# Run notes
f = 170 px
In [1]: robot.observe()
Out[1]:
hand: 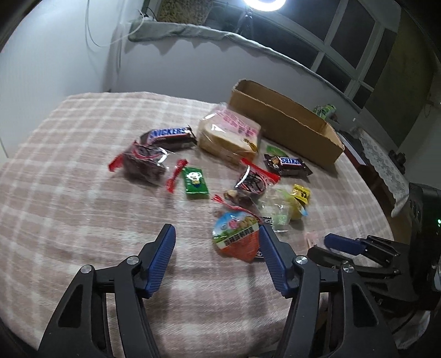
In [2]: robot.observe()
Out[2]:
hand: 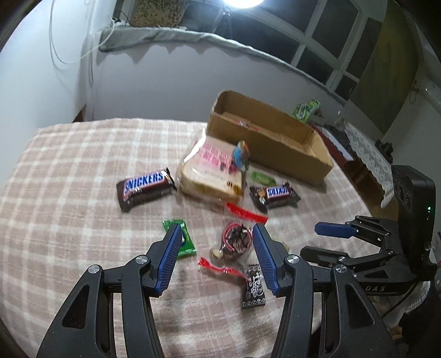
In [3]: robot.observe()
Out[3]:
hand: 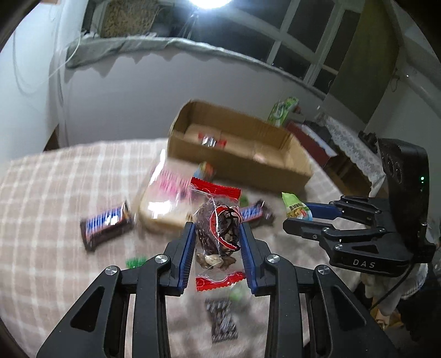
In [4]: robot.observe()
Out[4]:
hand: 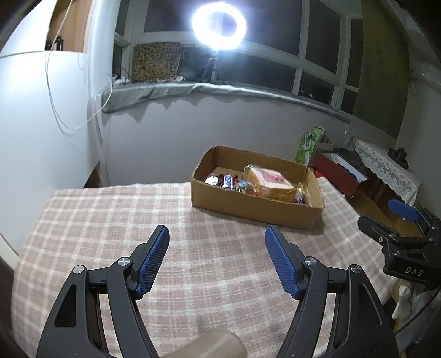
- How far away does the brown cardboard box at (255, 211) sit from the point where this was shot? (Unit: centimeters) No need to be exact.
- Roughly 30cm from the viewpoint.
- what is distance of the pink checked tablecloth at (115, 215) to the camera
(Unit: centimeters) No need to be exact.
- Around 28cm.
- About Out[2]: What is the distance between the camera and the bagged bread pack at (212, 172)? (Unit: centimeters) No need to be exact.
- Its depth is about 21cm.
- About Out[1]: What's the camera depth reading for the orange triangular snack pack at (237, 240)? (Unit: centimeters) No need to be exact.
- Maybe 14cm.
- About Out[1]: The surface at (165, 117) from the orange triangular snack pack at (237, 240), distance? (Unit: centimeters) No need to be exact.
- Around 23cm, point to point.
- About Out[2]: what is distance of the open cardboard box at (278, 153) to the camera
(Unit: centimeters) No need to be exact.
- Close to 28cm.
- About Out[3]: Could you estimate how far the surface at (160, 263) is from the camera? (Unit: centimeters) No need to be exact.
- Its depth is about 7cm.
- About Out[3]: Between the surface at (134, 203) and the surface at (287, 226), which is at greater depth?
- Probably the surface at (134, 203).
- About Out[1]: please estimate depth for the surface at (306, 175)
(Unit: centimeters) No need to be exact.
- 27cm from the camera.
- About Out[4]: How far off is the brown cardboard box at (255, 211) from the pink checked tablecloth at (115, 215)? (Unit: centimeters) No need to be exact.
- Just about 27cm.
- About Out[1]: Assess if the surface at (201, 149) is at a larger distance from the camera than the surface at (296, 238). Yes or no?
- Yes
